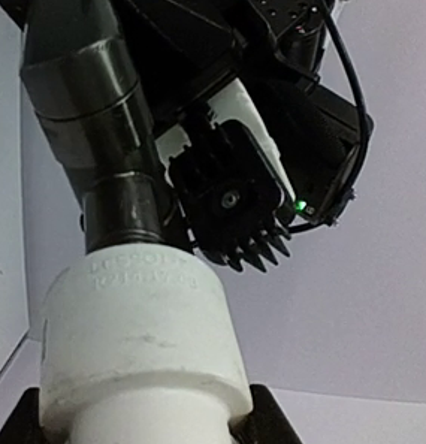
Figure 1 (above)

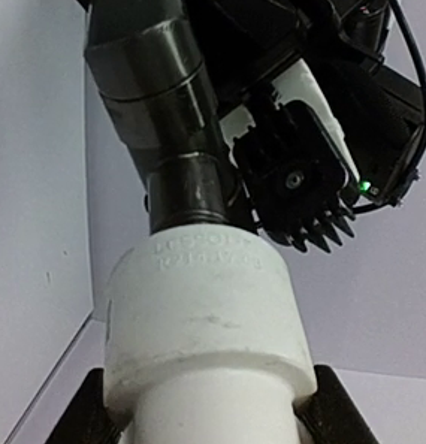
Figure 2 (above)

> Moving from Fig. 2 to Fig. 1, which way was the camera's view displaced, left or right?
Right
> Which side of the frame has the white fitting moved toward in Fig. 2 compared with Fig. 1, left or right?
Right
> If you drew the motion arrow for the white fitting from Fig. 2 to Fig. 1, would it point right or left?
Left
